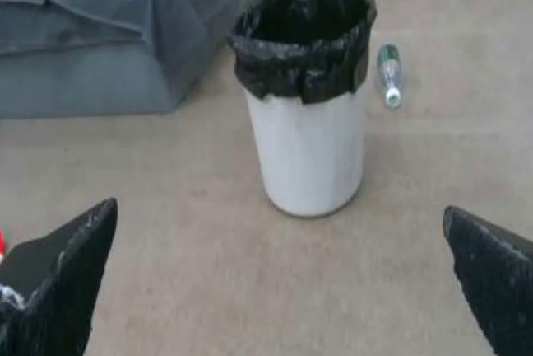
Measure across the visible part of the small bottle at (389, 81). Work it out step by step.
Actual size ≈ 14.2 cm
Edge pixels: (388, 44), (390, 107)
Apparent size = √((390 − 388)² + (107 − 44)²) = 63 px
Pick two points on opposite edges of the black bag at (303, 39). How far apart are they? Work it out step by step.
Actual size ≈ 23.3 cm
Edge pixels: (233, 32), (368, 47)
Apparent size = √((368 − 233)² + (47 − 32)²) = 136 px
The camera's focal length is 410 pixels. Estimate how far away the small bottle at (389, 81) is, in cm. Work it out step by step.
Depth = focal length × actual size / apparent size = 410 × 14.2 / 63 = 92.4 cm
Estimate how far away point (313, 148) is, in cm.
67.9
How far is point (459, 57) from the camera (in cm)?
101.6
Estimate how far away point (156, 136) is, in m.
1.078
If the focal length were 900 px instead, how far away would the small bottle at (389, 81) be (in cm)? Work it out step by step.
Depth = focal length × actual size / apparent size = 900 × 14.2 / 63 = 202.9 cm
